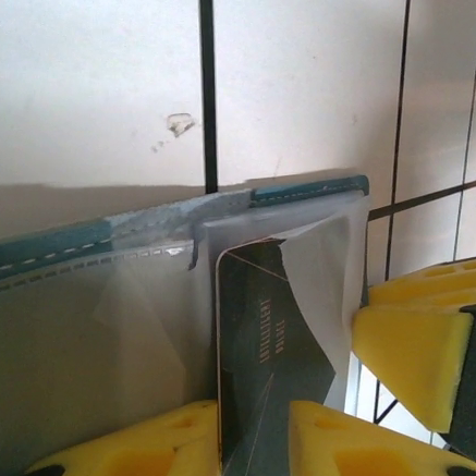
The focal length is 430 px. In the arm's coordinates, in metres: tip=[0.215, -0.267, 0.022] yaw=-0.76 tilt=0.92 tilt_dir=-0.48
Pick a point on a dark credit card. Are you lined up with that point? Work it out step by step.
Dark credit card: at (266, 359)
Spot straight below the gripper: (241, 415)
Offset right in the picture: about 0.009 m
Offset up in the picture: about 0.011 m
Picture right, in the arm's axes = (cos(yaw), sin(yaw)) = (cos(-0.76), sin(-0.76)) = (0.725, -0.689)
Picture up, in the arm's axes = (-sin(yaw), cos(yaw)) = (0.689, 0.725)
Move = offset right * picture right + offset up * picture up = 0.009 * (0.725, -0.689) + 0.011 * (0.689, 0.725) = (0.014, 0.002) m
New position = tip + move = (0.215, -0.267) + (0.014, 0.002) = (0.229, -0.265) m
Length of the move = sqrt(0.014^2 + 0.002^2) = 0.014 m
Lined up (within 0.02 m)? 0.014 < 0.02, so yes
